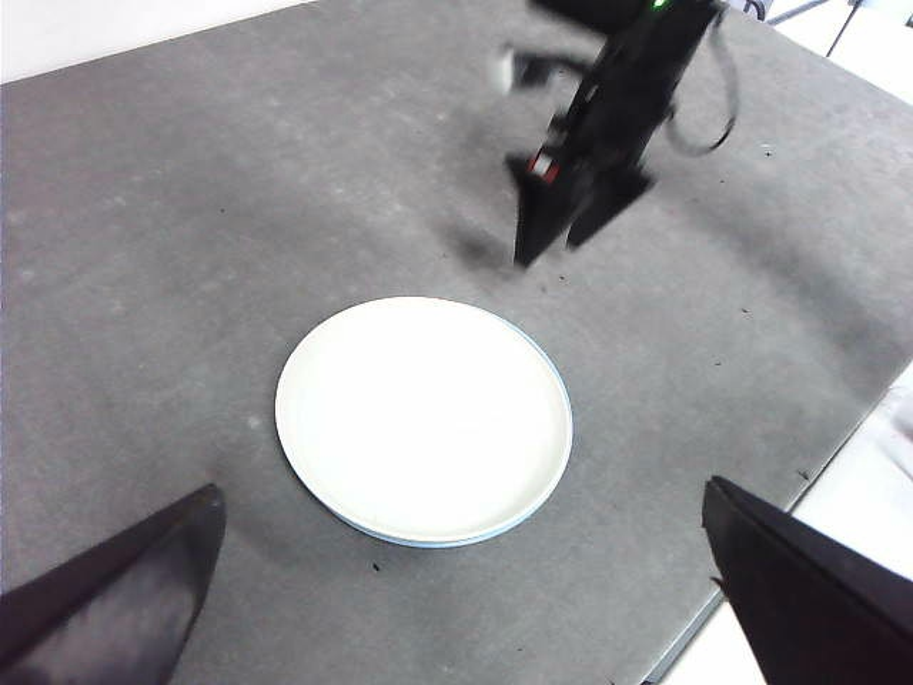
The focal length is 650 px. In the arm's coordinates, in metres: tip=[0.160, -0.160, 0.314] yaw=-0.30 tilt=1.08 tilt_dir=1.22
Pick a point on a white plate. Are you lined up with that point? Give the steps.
White plate: at (424, 417)
Spot straight below the gripper: below the picture
Gap right in the picture ≈ -0.009 m
Gap up in the picture ≈ 0.216 m
Picture right, in the arm's axes = (cos(yaw), sin(yaw)) = (cos(-0.30), sin(-0.30)) = (0.955, -0.296)
Picture up, in the arm's axes = (-sin(yaw), cos(yaw)) = (0.296, 0.955)
Move = gap right × picture right + gap up × picture up = -0.009 × (0.955, -0.296) + 0.216 × (0.296, 0.955) = (0.055, 0.209) m
Goal = tip + move = (0.160, -0.160) + (0.055, 0.209) = (0.215, 0.049) m
Distance to move = √(0.055² + 0.209²) = 0.216 m
Lined up (within 0.02 m)? 0.216 ≥ 0.02, so no
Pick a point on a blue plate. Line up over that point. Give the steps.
Blue plate: at (559, 393)
Spot straight below the gripper: below the picture
Gap right in the picture ≈ 0.093 m
Gap up in the picture ≈ 0.237 m
Picture right, in the arm's axes = (cos(yaw), sin(yaw)) = (cos(-0.30), sin(-0.30)) = (0.955, -0.296)
Picture up, in the arm's axes = (-sin(yaw), cos(yaw)) = (0.296, 0.955)
Move = gap right × picture right + gap up × picture up = 0.093 × (0.955, -0.296) + 0.237 × (0.296, 0.955) = (0.159, 0.199) m
Goal = tip + move = (0.160, -0.160) + (0.159, 0.199) = (0.319, 0.039) m
Distance to move = √(0.159² + 0.199²) = 0.255 m
Lined up to begin with (within 0.02 m)? 0.255 ≥ 0.02, so no
